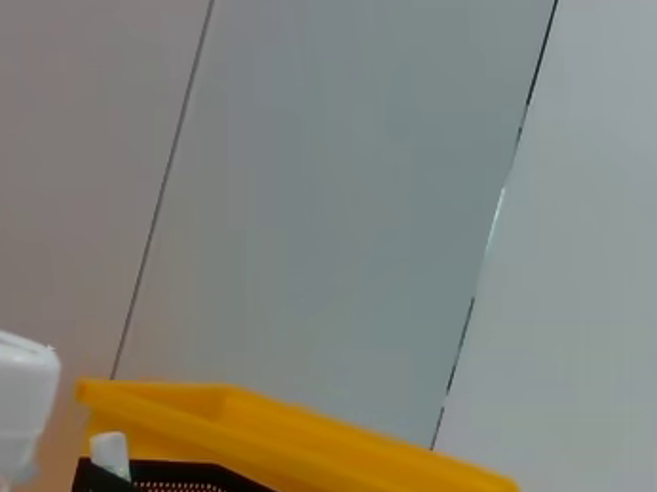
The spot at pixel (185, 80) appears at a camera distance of 0.637 m.
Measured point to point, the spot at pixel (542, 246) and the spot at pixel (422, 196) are 0.149 m apart.
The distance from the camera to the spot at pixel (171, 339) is 0.675 m.
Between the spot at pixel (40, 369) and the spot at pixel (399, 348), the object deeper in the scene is the spot at pixel (399, 348).
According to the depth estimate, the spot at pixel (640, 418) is 0.920 m from the camera.
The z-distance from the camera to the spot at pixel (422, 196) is 0.878 m.
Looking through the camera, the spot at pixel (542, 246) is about 0.972 m away.
